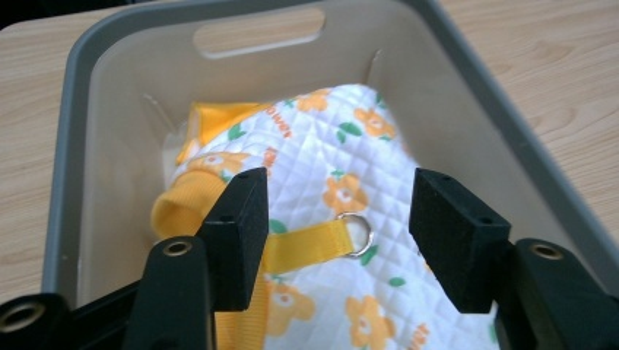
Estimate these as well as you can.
(1) Where in the image can you see the orange webbing strap?
Solution: (307, 245)
(2) At which pixel can you see the garment, and how far away, in cm?
Solution: (343, 153), 18.9 cm
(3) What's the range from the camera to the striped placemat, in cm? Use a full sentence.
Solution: I can't spot any striped placemat.
(4) is the spot at (302, 32) nearer to camera compared to the bin at (88, 88)
True or false?
Solution: False.
